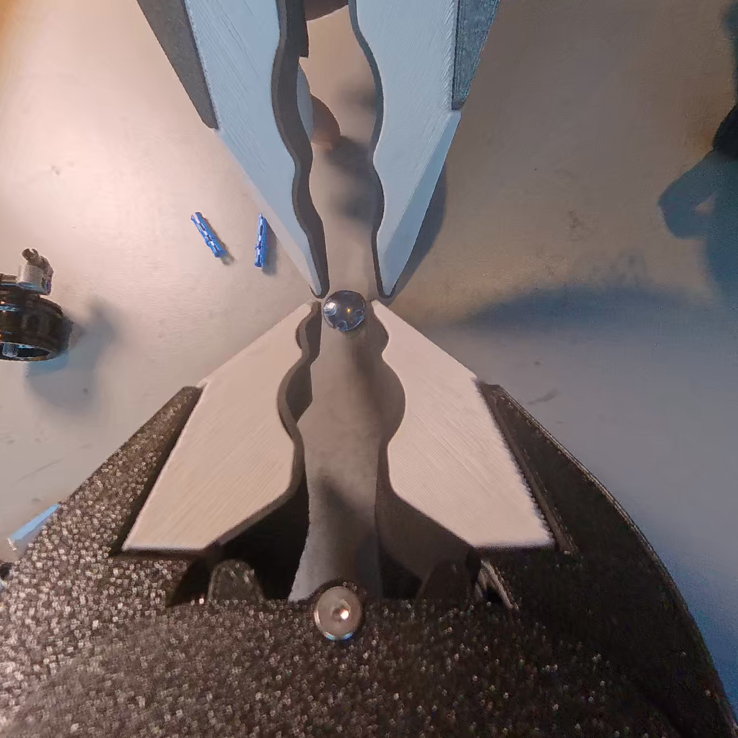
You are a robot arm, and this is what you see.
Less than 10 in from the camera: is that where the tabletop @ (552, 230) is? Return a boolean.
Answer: True
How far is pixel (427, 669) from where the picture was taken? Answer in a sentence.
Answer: The estimated depth of pixel (427, 669) from the camera is 1.9 in.
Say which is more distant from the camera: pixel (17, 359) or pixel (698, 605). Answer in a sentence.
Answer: Seen from the camera, of pixel (17, 359) and pixel (698, 605) the further one is pixel (17, 359).
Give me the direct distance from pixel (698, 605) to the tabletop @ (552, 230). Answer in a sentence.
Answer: The direct distance between pixel (698, 605) and the tabletop @ (552, 230) works out to 5.1 in.
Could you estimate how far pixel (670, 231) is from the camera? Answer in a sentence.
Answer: From the viewpoint of this photo, pixel (670, 231) is 6.1 in away.
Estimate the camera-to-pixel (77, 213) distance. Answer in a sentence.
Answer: The camera is separated from pixel (77, 213) by 7.3 in.
